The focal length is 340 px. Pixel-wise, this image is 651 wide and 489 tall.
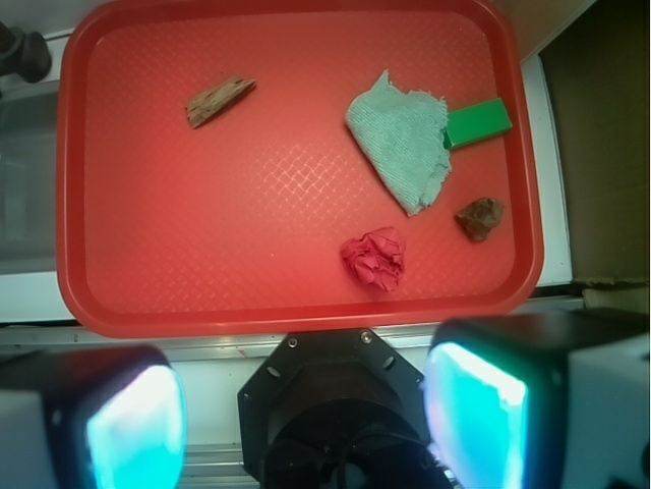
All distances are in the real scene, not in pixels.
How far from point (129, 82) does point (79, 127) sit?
0.060m

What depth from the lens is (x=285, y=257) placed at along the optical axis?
0.937ft

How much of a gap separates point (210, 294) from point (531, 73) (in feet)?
1.206

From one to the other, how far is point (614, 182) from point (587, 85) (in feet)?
0.289

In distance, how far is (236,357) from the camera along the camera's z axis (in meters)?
0.283

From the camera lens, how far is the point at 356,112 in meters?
0.271

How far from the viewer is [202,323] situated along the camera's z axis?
0.265 meters

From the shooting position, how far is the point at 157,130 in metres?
0.286

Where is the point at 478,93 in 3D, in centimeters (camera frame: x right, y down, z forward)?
(15.2, -14.0, 29.1)

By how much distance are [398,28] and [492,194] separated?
0.570 feet

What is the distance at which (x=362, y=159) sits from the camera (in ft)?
0.950

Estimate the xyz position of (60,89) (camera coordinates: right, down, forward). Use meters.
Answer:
(-0.220, -0.141, 0.276)

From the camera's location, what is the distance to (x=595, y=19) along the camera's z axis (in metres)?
0.234

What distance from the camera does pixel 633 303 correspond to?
0.243 meters

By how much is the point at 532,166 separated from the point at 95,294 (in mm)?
388

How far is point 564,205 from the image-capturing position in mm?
304

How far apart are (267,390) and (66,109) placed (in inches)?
11.45

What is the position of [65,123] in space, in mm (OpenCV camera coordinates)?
(-209, -108, 272)
